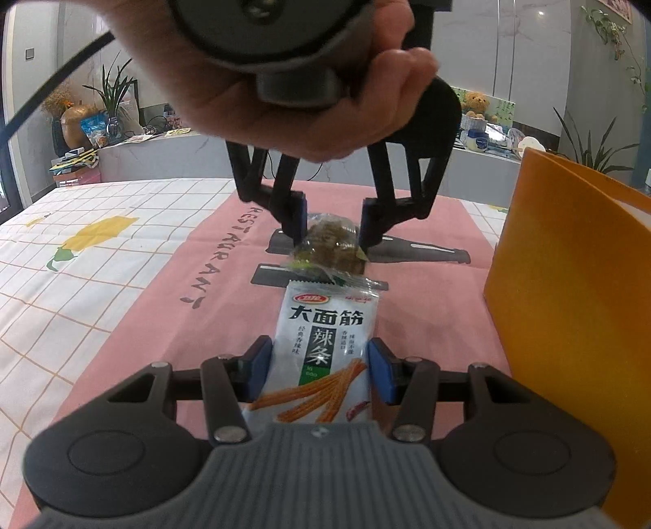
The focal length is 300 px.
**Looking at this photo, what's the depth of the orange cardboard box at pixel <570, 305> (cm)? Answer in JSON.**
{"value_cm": 10.3}

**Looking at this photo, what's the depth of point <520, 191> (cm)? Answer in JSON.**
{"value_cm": 14.8}

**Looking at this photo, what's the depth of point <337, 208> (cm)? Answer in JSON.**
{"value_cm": 31.0}

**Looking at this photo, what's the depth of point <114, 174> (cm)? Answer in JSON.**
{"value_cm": 145.8}

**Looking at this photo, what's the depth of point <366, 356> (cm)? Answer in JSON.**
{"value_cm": 12.0}

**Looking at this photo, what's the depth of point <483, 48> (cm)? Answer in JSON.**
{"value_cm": 103.5}

